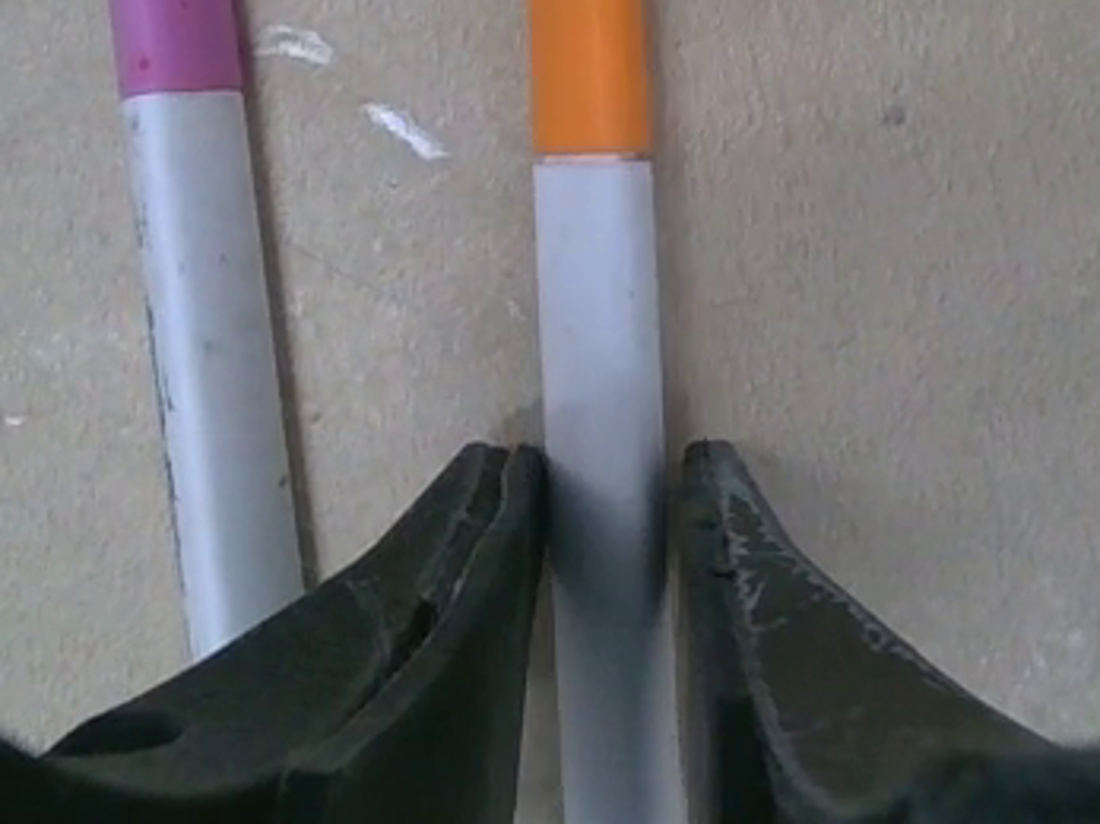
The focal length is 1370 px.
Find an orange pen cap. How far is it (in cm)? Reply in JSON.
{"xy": [588, 39], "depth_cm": 14.0}
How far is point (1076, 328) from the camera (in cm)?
15.2
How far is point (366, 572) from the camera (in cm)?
10.2
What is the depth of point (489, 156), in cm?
15.0
